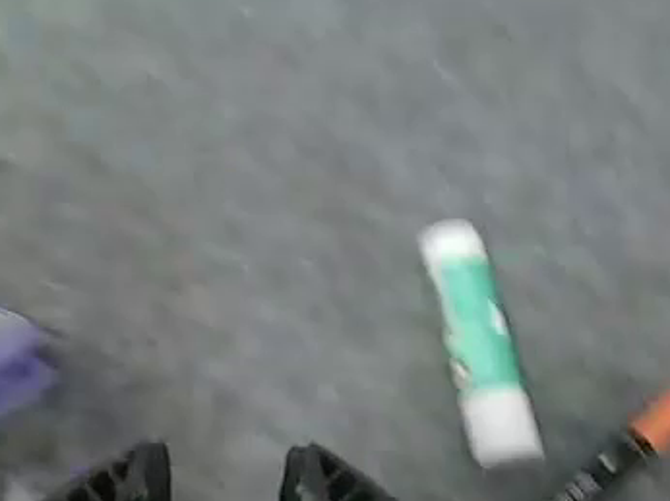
(1) I need to know if the green-and-white glue stick @ 477,349 is closer than 18cm to the camera. (Y/N)
Solution: N.
(2) Please determine how far apart the orange cap @ 667,418 and the green-and-white glue stick @ 477,349 are. No need to be exact.
Solution: 7cm.
(3) Estimate the distance between the camera and the orange cap @ 667,418. No need to be exact.
Solution: 29cm.
(4) What's the camera depth reading for point 574,414? No need to be exact.
Solution: 30cm.
(5) What's the distance to point 395,124 from the camera position? No need to be exact.
Solution: 35cm.
(6) Point 173,275: less than 20cm from camera? (Y/N)
Solution: N.
(7) If you measured straight from point 173,275 to point 593,285 with a ruler, what would you get? No need to be exact.
Solution: 15cm.
